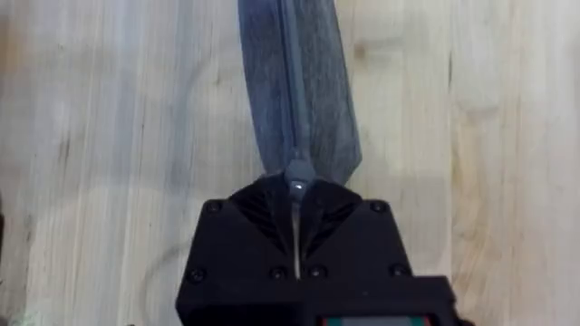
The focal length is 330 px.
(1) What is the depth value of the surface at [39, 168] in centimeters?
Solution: Approximately 27.8 centimetres.
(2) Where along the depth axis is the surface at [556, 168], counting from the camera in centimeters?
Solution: It's 30.3 centimetres away.
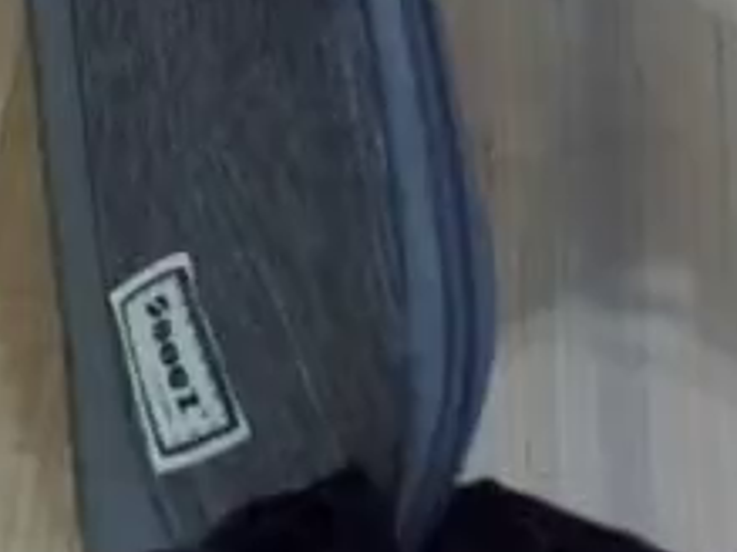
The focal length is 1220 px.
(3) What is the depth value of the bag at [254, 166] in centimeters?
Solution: Approximately 21.9 centimetres.
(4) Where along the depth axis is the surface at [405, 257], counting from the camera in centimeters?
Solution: It's 20.4 centimetres away.
